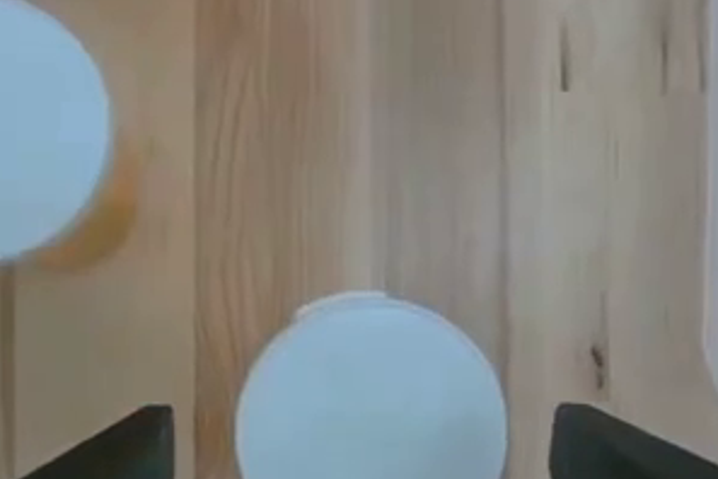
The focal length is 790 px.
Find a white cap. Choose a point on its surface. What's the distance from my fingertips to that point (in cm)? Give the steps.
Where the fingertips would meet: at (367, 433), depth ≈ 10.9 cm
White cap: at (371, 424), depth ≈ 12.8 cm
Ahead = object depth - fingertip depth = 12.8 - 10.9 = 1.9 cm
Right of the fingertips ≈ 0.2 cm
Down from the fingertips ≈ 0.2 cm
Distance = √(ahead² + right² + down²) = √(1.9² + 0.2² + 0.2²) = 1.9 cm
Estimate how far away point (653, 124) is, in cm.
20.0
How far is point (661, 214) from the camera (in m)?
0.200
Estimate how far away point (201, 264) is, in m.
0.193
